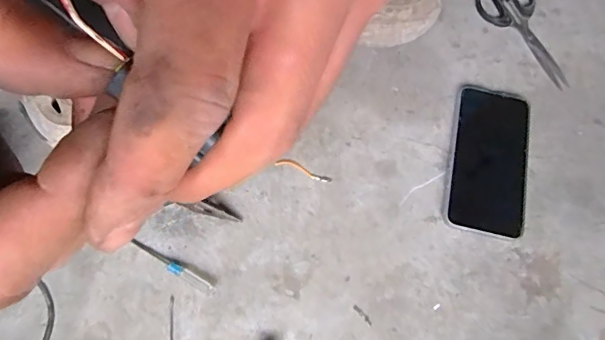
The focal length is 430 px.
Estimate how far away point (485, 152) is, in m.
0.450
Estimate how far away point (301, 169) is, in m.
0.451
